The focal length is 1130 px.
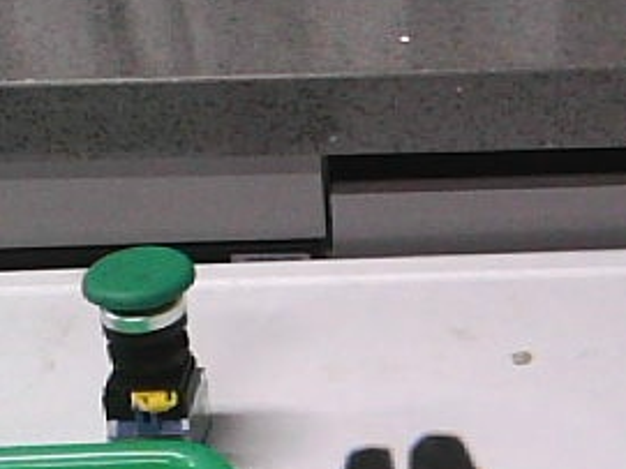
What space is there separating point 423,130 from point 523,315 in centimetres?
9.6

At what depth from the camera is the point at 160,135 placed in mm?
529

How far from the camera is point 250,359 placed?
0.490m

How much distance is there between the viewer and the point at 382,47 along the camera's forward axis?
1.783 feet

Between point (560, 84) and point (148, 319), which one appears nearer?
point (148, 319)

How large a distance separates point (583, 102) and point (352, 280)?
0.137 meters

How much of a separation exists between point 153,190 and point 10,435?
148 mm

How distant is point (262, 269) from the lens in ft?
1.836

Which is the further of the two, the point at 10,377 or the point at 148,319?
the point at 10,377

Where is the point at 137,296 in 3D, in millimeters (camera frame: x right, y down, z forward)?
(-59, 21, 391)

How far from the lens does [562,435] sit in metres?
0.427

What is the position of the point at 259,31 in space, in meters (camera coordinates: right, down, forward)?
(-0.027, -0.103, 0.578)

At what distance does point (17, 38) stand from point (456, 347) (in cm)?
27.7

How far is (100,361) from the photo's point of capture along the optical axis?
1.632 feet

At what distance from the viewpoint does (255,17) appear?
605 mm

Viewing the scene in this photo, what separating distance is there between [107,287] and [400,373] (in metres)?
0.137

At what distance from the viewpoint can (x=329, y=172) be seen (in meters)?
0.554

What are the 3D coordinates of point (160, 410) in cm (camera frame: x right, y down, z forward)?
(-5.3, 6.2, 40.6)

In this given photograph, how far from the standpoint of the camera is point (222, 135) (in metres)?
0.527

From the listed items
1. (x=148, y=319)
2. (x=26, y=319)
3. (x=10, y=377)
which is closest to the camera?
(x=148, y=319)

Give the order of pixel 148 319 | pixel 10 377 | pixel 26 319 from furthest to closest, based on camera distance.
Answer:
pixel 26 319 → pixel 10 377 → pixel 148 319
